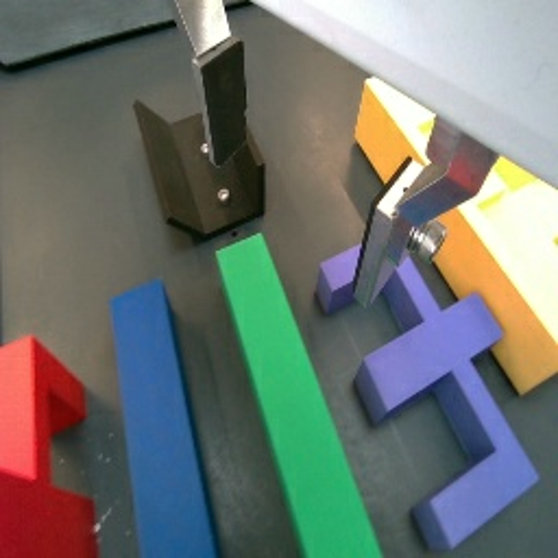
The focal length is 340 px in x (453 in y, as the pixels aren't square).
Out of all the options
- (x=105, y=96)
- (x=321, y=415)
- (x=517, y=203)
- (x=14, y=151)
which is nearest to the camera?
(x=321, y=415)

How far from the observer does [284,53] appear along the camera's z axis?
1.377 ft

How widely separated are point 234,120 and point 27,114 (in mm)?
342

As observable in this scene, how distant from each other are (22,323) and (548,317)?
38.2cm

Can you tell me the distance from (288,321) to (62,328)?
0.182 m

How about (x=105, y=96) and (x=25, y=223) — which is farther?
(x=105, y=96)

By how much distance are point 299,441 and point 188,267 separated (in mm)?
150

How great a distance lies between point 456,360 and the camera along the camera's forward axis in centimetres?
23.2

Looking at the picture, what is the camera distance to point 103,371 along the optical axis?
255 mm

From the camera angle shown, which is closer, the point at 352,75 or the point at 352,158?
the point at 352,158

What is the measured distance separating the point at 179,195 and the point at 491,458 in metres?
0.271

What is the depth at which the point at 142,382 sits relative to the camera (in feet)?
0.705

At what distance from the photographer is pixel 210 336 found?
10.56 inches

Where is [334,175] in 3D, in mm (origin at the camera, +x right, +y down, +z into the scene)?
(62, -77, 339)

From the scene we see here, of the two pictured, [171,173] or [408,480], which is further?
[171,173]

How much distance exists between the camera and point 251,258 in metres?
0.254

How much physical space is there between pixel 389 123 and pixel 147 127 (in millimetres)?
218

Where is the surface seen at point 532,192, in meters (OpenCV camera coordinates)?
(0.209, -0.052, 0.270)

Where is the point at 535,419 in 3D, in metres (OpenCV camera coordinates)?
(0.191, 0.077, 0.246)

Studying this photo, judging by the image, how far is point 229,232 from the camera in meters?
0.309

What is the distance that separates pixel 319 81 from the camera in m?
0.398

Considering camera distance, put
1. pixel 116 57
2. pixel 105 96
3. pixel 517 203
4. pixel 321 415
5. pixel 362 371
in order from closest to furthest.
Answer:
1. pixel 321 415
2. pixel 362 371
3. pixel 517 203
4. pixel 105 96
5. pixel 116 57

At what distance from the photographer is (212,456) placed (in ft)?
0.764
